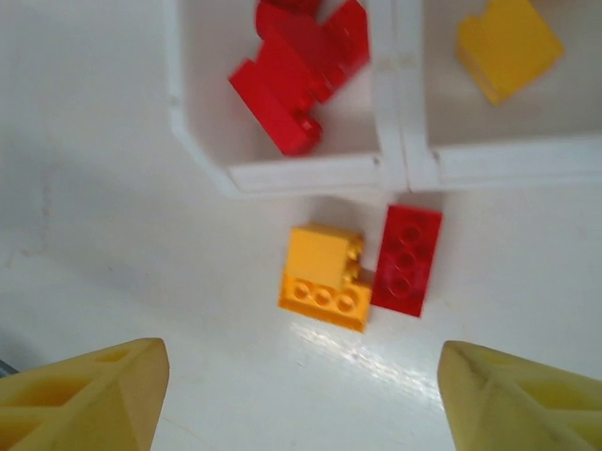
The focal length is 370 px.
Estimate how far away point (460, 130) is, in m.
0.218
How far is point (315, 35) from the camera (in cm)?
21.7
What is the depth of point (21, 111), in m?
0.364
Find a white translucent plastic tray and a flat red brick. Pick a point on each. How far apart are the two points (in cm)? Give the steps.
White translucent plastic tray: at (301, 174), depth ≈ 21.8 cm
Flat red brick: at (406, 258), depth ≈ 22.0 cm
Gap across the image ≈ 8.0 cm
Depth gap = 22.0 - 21.8 = 0.2 cm
Total distance = sqrt(gap across the image^2 + depth gap^2) = sqrt(8.0^2 + 0.2^2) = 8.0 cm
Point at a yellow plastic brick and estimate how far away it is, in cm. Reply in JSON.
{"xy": [508, 42], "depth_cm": 17.6}
